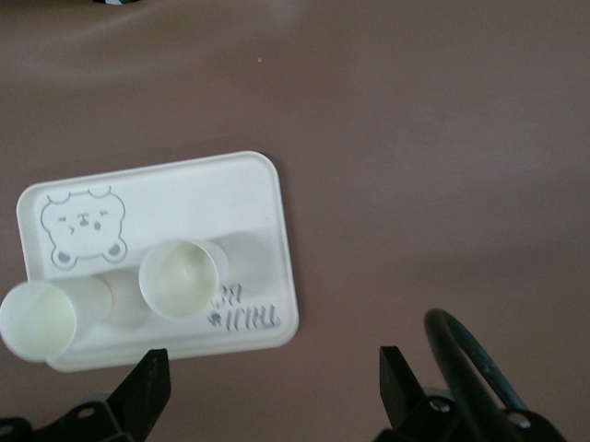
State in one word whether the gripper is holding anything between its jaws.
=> No
Work out how far point [154, 232] is from the tray at [204, 197]. Report lengths in meters. Format: JSON
=> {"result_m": 0.072}
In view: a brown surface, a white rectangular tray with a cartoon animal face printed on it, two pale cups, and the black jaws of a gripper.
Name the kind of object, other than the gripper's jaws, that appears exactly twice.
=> Cups
depth of the tray at [204, 197]
Report lengths in meters. Format: JSON
=> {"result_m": 0.410}
Depth reading at point [184, 39] in meters? Format: JSON
=> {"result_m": 0.406}
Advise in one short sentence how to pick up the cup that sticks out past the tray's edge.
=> Grip it gently by its sides so it isn't crushed, and lift it clear of the tray and the other cup.
